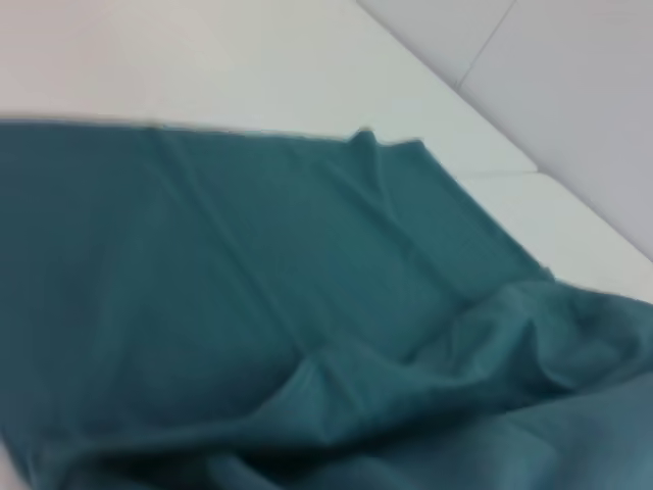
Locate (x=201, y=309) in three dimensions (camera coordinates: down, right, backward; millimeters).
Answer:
(34, -66, -347)

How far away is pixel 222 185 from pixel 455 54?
0.643 m

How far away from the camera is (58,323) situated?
0.975 ft

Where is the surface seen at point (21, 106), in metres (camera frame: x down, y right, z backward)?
(-0.093, -0.195, -0.411)

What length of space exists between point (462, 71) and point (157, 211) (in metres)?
0.703

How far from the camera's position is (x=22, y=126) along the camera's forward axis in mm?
394

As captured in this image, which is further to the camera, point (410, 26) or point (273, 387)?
point (410, 26)

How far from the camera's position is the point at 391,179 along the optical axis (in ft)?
1.945

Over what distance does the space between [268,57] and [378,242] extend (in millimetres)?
304

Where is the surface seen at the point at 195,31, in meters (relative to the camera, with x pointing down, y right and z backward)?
(-0.224, -0.128, -0.643)

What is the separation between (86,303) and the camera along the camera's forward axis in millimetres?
313

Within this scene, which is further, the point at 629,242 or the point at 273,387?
the point at 629,242

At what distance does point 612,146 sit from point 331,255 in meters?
0.561

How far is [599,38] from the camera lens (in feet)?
2.709

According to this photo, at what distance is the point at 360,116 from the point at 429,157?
8.9cm

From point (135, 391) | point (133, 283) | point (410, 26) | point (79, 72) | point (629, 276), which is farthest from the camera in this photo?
point (410, 26)

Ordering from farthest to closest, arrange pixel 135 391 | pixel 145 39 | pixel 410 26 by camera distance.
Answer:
pixel 410 26
pixel 145 39
pixel 135 391

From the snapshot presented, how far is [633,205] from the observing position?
0.826 m

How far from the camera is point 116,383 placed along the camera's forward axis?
29.0cm

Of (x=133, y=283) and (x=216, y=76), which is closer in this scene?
(x=133, y=283)

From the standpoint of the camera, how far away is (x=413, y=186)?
0.606 m

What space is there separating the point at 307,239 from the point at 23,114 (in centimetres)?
20.3

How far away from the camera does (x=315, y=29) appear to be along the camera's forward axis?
851 millimetres
